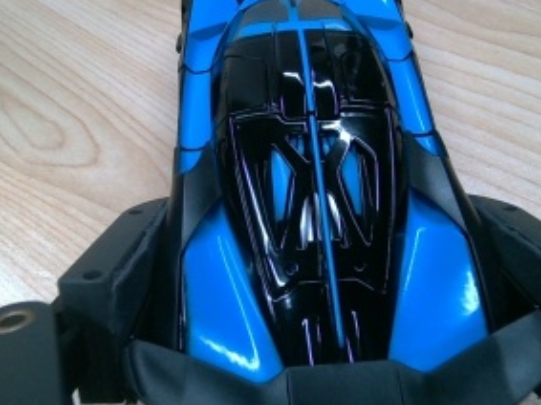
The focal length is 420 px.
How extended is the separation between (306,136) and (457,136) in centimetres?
7.0

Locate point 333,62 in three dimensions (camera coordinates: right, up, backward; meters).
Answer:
(0.013, 0.029, -0.085)

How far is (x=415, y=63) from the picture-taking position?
9.6 centimetres

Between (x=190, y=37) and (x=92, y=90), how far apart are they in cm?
5.5

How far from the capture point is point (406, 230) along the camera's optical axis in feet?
0.243

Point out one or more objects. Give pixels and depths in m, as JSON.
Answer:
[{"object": "blue toy car", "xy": [310, 155], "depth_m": 0.076}]

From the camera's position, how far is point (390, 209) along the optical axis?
75 millimetres

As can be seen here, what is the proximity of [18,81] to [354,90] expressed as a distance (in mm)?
122

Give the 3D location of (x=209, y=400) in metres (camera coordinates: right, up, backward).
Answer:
(-0.008, -0.026, -0.055)

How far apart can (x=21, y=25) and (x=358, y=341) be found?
16.8 cm

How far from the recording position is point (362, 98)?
0.082 meters

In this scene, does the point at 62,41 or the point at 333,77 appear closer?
the point at 333,77

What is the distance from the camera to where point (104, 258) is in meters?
0.068

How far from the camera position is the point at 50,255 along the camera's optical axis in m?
0.111

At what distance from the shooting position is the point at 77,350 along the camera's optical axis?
2.41 inches

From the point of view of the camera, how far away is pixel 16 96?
0.457ft

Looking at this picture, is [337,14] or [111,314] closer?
[111,314]

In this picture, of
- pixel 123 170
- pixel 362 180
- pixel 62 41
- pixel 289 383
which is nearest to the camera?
pixel 289 383
